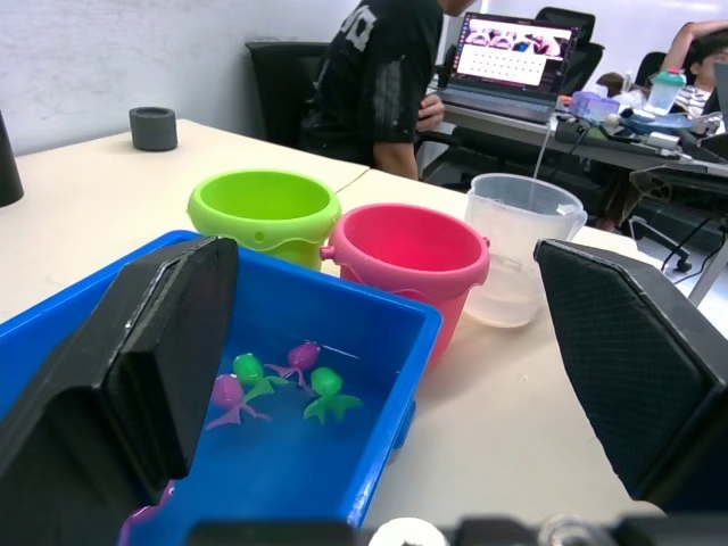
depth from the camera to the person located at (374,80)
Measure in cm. ~93.9 cm
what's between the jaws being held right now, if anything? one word Nothing
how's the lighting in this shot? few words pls Bright, evenly lit indoors
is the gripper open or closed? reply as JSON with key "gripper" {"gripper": "open"}
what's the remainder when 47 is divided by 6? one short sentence The remainder is 5.
